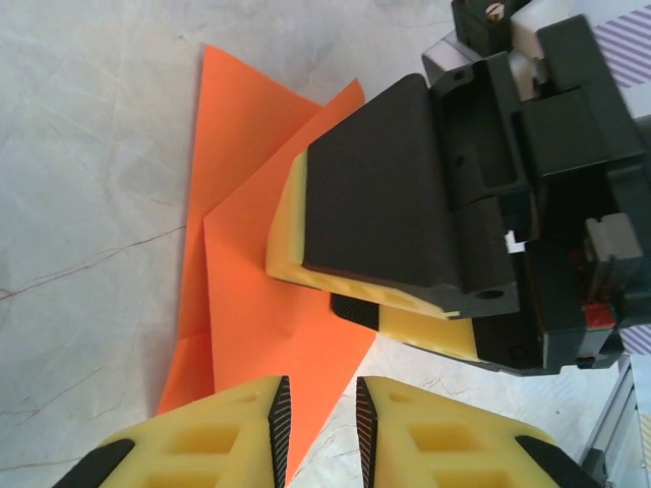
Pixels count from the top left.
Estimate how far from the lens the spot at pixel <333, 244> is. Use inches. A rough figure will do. 4 in.
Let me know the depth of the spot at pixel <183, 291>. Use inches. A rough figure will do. 5 in.
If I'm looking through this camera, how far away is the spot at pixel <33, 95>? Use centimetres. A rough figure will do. 10 cm.
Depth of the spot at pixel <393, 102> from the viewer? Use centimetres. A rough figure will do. 10 cm.
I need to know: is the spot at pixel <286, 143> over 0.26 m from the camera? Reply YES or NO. NO.
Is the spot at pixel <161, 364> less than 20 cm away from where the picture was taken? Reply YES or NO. YES.
